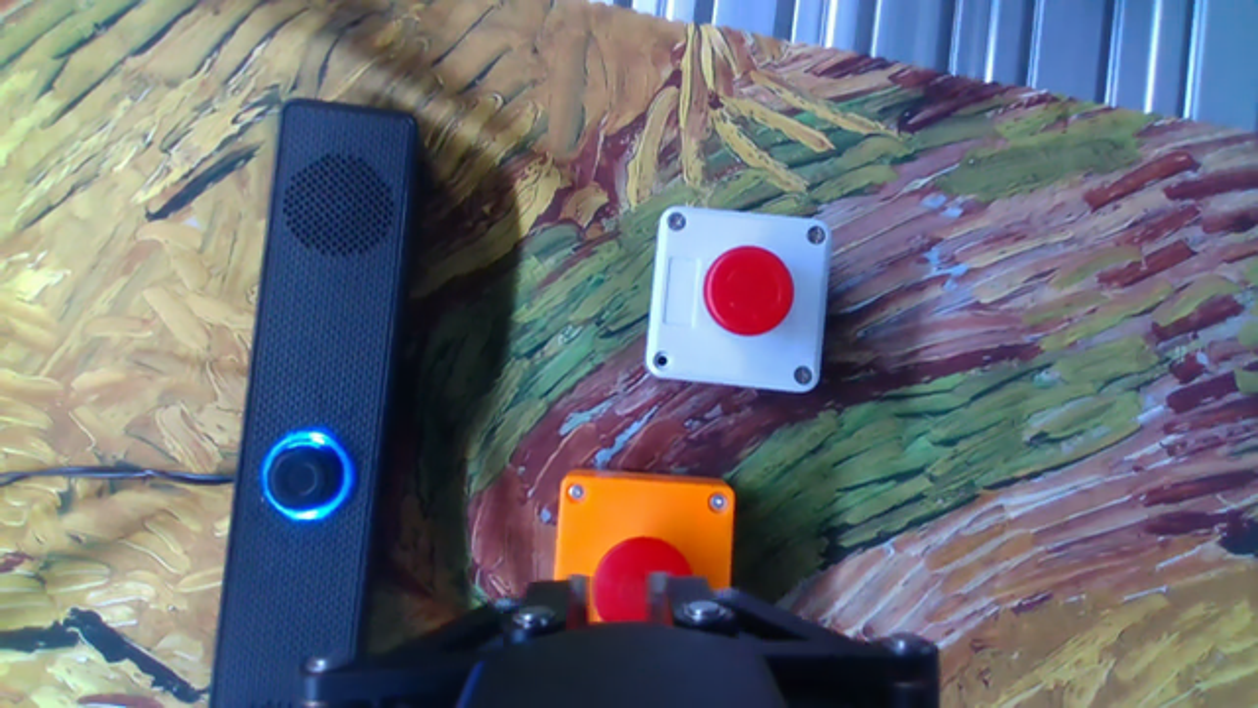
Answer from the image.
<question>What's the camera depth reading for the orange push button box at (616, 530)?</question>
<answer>14.2 inches</answer>
